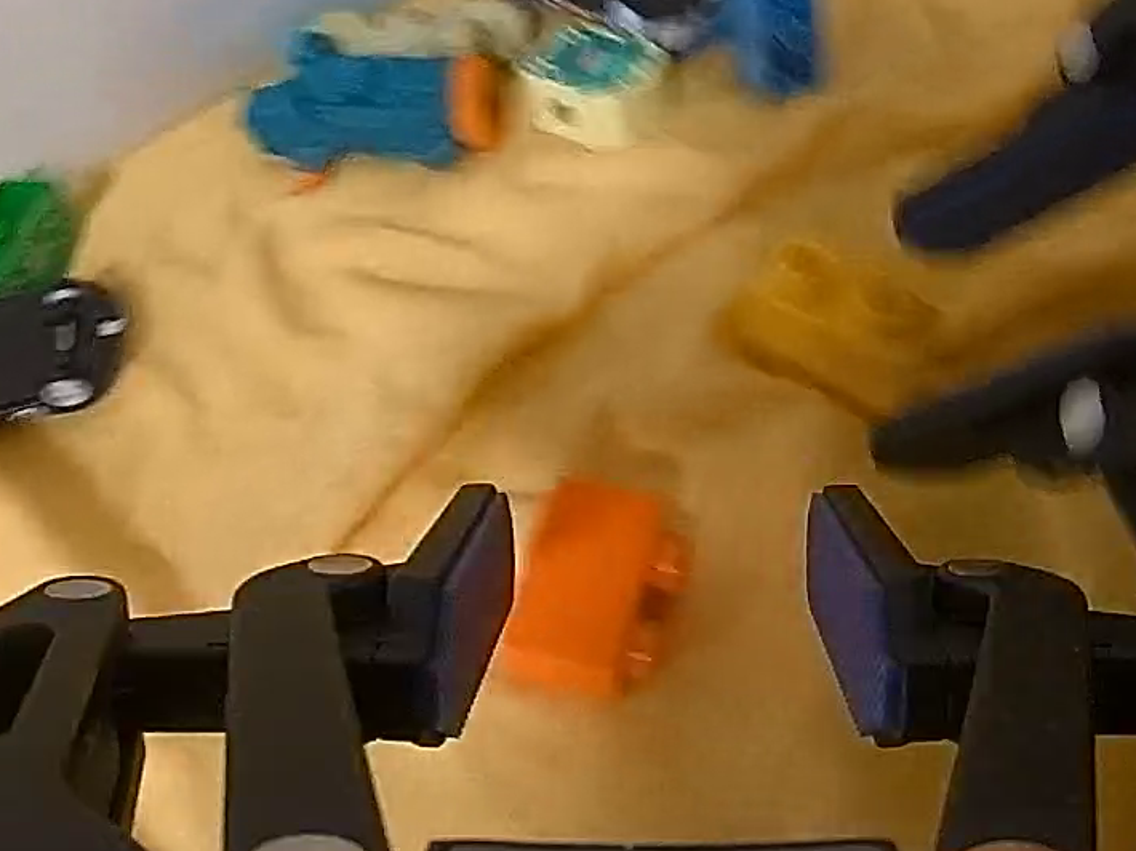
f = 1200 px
Q1. Quick one: in the image, is the orange brick near column 592, row 589 right of the yellow brick near column 826, row 327 or left of it?
A1. Left

Q2. For reaching the orange brick near column 592, row 589, does the yellow brick near column 826, row 327 go up or down in the picture?
A2. Down

Q3. Does the yellow brick near column 826, row 327 span less than 0.07 m in width? Return a boolean.
A3. True

